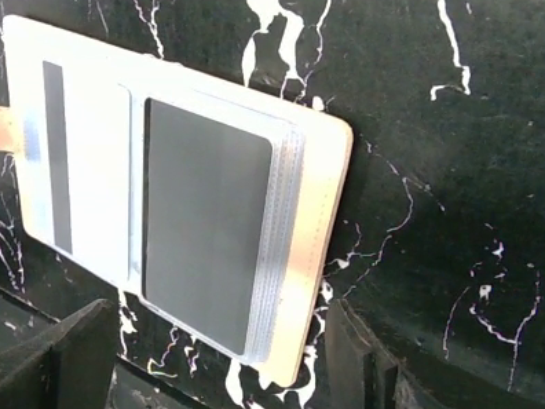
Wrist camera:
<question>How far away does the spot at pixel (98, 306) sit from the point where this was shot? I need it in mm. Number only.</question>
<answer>128</answer>
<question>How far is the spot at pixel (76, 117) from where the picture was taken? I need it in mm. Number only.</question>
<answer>212</answer>
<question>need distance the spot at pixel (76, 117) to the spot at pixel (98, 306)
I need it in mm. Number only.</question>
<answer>108</answer>
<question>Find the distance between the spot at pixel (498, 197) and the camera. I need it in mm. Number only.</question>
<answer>146</answer>
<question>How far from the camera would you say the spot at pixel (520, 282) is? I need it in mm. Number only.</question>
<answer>150</answer>
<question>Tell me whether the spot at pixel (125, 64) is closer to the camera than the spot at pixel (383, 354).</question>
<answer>nope</answer>
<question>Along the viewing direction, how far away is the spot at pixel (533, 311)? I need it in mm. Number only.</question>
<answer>150</answer>
